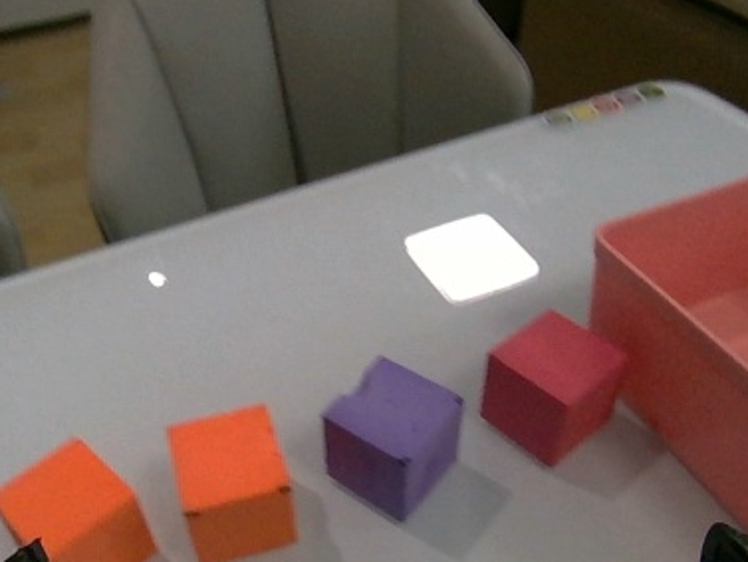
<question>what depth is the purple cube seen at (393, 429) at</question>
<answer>~43.9 cm</answer>
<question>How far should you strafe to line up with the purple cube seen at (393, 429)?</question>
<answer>5.4 cm right</answer>
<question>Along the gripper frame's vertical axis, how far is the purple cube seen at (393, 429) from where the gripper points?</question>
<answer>18.0 cm down</answer>
